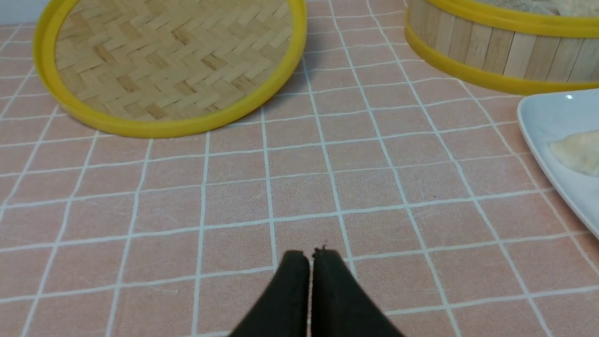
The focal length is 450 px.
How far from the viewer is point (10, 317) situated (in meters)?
0.250

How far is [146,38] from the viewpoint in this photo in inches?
16.51

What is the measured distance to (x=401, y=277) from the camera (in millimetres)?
271

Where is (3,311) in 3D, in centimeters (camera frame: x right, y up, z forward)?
(-16.4, -8.0, 25.2)

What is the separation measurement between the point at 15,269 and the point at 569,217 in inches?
14.00

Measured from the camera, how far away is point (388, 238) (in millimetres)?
293

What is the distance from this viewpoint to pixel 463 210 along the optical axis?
0.312 metres

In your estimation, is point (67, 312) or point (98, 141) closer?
point (67, 312)

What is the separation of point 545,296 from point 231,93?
10.78 inches

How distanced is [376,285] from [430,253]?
0.144 feet

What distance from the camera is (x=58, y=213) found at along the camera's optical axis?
1.008ft

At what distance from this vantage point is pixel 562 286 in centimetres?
26.6

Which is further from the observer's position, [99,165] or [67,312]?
[99,165]

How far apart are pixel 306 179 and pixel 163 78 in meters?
0.164

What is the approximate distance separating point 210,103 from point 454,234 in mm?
219

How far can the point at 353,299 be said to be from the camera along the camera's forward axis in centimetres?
8.9

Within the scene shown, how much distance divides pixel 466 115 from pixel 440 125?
0.029 metres

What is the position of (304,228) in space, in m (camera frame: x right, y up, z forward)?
(0.003, -0.040, 0.299)

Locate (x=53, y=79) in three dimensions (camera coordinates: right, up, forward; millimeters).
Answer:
(-207, 75, 385)

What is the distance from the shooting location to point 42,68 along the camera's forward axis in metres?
0.390
